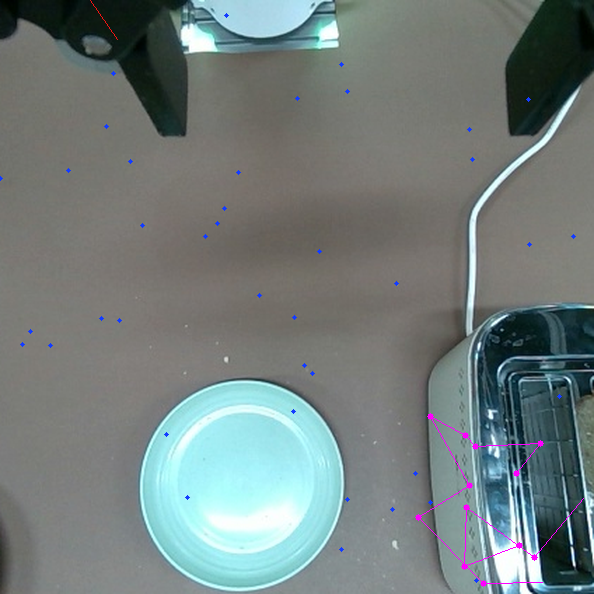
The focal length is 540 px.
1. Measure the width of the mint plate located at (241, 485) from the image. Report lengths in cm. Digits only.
20.0
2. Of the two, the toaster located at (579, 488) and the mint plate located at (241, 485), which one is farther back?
mint plate
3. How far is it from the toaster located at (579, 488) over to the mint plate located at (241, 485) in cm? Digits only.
30.7
